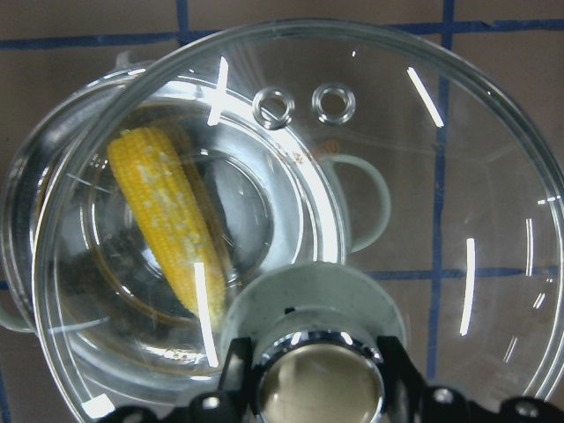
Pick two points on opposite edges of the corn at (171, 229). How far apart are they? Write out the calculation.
Actual size: about 4.7 cm
Opposite edges: (146, 242), (202, 215)
Apparent size = sqrt((202 - 146)^2 + (242 - 215)^2) = 62 px
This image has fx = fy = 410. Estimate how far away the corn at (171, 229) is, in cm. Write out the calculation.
Distance from the camera = focal length * actual size / apparent size = 410 * 4.7 / 62 = 31.1 cm
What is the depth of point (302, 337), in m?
0.13
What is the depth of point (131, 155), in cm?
30.9
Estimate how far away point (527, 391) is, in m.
0.19
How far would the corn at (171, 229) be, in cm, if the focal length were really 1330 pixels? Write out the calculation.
Distance from the camera = focal length * actual size / apparent size = 1330 * 4.7 / 62 = 100.8 cm
